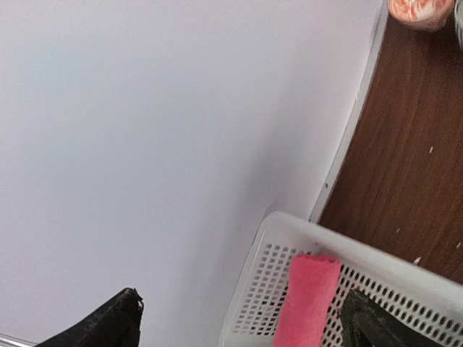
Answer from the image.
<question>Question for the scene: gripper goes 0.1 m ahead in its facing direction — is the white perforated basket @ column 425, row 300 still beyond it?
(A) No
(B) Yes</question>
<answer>(A) No</answer>
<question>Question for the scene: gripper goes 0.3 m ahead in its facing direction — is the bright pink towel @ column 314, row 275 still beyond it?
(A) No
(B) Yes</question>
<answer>(A) No</answer>
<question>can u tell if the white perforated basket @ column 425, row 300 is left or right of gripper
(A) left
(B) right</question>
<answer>(B) right</answer>
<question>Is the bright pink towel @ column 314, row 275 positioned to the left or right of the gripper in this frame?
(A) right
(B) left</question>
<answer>(A) right</answer>
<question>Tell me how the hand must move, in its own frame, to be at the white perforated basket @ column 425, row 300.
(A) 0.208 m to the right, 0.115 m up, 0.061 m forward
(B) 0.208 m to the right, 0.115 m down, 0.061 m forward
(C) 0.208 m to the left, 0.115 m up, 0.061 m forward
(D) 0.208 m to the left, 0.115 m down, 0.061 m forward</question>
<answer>(B) 0.208 m to the right, 0.115 m down, 0.061 m forward</answer>
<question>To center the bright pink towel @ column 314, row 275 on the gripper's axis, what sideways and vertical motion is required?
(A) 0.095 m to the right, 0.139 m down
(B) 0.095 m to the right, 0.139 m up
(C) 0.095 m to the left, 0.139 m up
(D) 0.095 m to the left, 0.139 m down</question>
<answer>(A) 0.095 m to the right, 0.139 m down</answer>
